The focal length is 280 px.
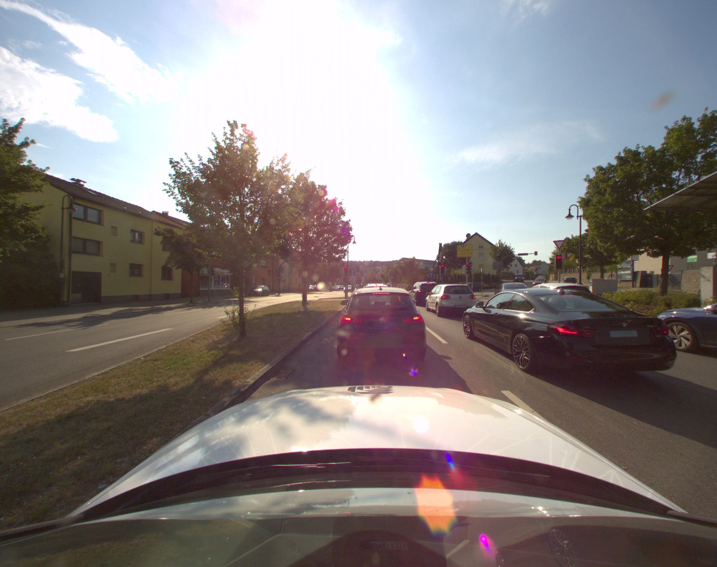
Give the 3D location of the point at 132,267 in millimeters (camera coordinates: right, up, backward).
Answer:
(-18615, 1341, -23250)

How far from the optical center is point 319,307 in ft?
57.0

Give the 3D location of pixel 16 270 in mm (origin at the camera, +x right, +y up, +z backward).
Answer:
(-18927, 698, -15853)

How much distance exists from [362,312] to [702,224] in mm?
18080

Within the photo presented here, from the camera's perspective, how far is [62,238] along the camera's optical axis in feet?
58.0

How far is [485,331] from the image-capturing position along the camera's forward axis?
759 cm

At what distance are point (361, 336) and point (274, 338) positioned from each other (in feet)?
10.2

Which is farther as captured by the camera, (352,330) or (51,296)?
(51,296)

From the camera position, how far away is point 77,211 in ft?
59.0

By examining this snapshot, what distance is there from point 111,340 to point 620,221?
64.1 feet

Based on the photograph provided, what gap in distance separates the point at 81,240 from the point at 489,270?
228ft

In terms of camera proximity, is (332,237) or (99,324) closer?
(99,324)

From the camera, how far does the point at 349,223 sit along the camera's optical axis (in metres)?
17.2

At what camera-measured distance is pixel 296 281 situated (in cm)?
6758

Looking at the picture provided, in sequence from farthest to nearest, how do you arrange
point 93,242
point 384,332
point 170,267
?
1. point 170,267
2. point 93,242
3. point 384,332

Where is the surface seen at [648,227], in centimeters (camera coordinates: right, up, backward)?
(1519, 289, -1393)

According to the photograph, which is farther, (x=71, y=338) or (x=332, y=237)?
(x=332, y=237)

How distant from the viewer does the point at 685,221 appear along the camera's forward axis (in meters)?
11.4

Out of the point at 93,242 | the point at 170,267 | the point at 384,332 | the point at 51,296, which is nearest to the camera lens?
the point at 384,332

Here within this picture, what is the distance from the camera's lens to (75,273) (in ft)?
62.2

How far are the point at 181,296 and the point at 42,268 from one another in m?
14.8

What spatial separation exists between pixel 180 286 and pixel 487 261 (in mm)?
62938

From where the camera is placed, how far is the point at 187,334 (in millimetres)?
8577
